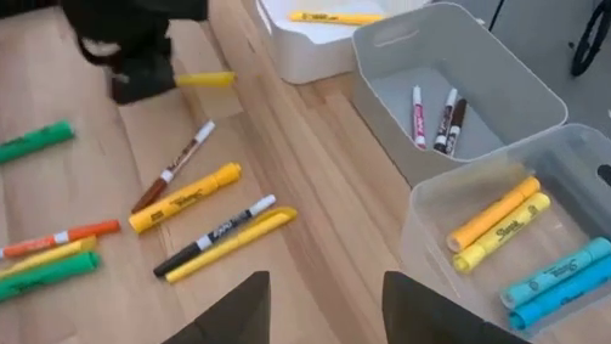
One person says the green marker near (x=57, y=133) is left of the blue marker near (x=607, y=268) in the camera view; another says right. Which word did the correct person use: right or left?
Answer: Left.
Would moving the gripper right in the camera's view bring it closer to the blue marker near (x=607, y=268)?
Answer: Yes.
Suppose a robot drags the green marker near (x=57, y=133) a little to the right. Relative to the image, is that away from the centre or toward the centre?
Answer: Toward the centre.
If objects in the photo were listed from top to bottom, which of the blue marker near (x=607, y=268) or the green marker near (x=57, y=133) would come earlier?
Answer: The green marker.
